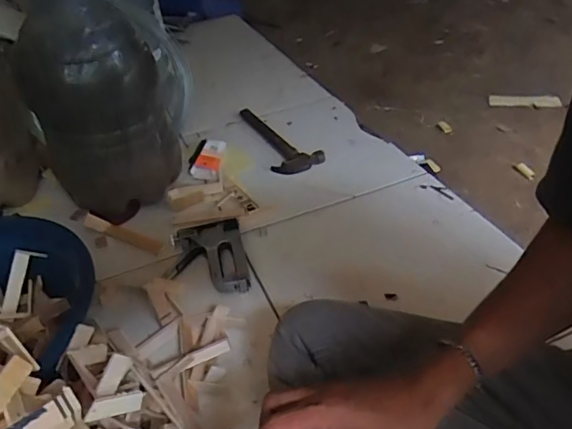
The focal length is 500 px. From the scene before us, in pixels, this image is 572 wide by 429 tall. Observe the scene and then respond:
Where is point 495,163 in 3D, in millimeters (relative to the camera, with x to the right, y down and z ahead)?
(504, -122, 1195)

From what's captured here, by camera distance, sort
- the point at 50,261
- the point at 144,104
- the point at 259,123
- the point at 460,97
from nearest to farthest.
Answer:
the point at 50,261 → the point at 144,104 → the point at 259,123 → the point at 460,97

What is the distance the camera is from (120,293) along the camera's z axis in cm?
74.6

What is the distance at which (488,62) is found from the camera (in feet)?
5.350

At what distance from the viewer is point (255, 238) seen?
857mm

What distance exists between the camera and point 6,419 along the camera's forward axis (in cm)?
36.9

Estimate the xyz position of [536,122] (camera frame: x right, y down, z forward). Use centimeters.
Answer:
(69.1, -25.3, 137.0)

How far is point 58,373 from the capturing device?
51.4 centimetres

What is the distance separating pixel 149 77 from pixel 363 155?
45.6 centimetres

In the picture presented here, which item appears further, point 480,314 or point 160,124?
point 160,124

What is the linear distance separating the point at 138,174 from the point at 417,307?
52.5 centimetres

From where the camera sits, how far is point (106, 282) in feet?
2.568

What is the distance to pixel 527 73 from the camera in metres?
1.550

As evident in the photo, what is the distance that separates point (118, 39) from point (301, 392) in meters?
0.577

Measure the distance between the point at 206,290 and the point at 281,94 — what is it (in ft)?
2.248

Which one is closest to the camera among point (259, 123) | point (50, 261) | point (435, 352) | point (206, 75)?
point (435, 352)

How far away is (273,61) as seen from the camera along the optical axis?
4.767 feet

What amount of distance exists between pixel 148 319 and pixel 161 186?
0.315 metres

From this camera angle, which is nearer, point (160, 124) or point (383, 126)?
point (160, 124)

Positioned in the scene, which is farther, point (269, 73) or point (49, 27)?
point (269, 73)

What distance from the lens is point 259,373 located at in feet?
2.166

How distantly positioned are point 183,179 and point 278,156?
198mm

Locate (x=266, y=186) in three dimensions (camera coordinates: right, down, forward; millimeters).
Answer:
(-38, -55, 969)
